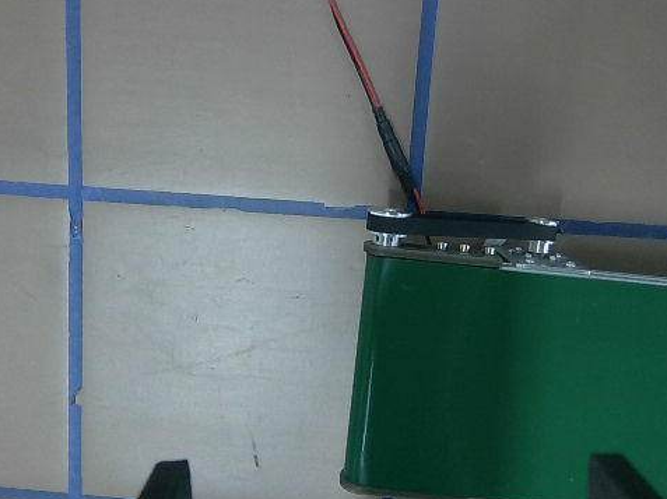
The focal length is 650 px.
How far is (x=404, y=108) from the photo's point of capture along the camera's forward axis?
44.0cm

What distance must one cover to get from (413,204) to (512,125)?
0.09m

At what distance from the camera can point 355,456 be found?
40.9 centimetres

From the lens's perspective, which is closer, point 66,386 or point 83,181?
point 83,181

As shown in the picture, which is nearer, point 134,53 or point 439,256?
point 439,256

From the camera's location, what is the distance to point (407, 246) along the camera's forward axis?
1.295 feet

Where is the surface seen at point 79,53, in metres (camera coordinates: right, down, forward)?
(-0.174, -0.134, 0.441)

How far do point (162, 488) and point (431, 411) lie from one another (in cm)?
29.0

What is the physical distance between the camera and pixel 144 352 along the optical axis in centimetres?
48.1

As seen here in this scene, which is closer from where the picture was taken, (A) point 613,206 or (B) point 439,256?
(B) point 439,256

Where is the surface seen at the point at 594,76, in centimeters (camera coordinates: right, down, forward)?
(17.5, -11.6, 43.2)

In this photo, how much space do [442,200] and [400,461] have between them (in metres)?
0.18

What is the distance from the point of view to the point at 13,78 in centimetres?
44.6

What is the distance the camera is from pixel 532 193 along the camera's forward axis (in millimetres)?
448

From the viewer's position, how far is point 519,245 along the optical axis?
423mm

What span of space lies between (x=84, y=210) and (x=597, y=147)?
36.0 cm

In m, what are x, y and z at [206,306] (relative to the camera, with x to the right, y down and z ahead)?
(-0.092, 0.042, 0.472)

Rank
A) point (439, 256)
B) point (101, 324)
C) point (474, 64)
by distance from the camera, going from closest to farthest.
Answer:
point (439, 256), point (474, 64), point (101, 324)

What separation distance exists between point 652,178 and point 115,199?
0.37 m

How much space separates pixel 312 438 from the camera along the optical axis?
489mm

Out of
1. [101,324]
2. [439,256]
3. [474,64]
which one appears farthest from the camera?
[101,324]

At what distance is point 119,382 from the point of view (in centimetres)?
48.6
